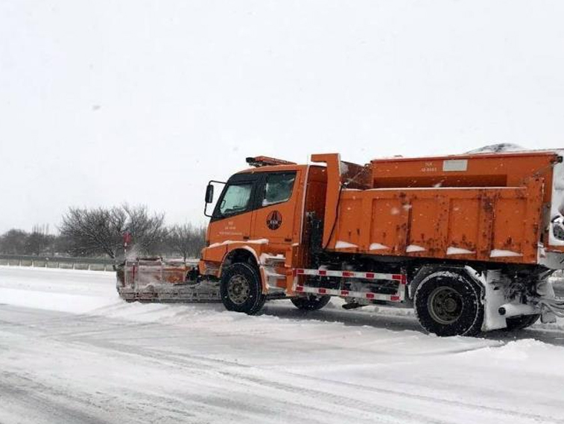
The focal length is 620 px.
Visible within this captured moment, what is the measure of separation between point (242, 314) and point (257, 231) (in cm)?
152

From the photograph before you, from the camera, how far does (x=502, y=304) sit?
29.5ft

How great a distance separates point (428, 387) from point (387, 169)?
4862 millimetres

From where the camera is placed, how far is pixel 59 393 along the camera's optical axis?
210 inches

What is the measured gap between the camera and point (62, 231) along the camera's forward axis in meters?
42.5

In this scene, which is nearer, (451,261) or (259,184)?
(451,261)

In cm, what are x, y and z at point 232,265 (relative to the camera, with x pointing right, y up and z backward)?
(-91, -99, -1148)

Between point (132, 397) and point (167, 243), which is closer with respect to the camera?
point (132, 397)

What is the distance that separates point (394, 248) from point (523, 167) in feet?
7.32

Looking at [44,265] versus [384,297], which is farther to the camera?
[44,265]

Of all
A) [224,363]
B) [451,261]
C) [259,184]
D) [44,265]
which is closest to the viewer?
[224,363]

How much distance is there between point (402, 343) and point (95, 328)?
15.2 feet

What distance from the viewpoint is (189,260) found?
13.3 metres

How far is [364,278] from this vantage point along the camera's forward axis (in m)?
9.92

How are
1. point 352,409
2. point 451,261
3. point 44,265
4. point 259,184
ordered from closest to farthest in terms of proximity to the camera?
1. point 352,409
2. point 451,261
3. point 259,184
4. point 44,265

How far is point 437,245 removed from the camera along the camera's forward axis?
915 centimetres

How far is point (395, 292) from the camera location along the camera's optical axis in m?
9.65

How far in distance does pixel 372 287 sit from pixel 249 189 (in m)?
3.13

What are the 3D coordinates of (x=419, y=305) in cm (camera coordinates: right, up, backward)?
(206, -141, -933)

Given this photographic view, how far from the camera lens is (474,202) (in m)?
8.82

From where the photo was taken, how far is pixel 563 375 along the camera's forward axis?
6495 mm

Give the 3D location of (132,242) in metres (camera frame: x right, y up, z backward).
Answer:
(-9.31, -1.93, -38.77)

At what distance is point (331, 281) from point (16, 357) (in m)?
5.25
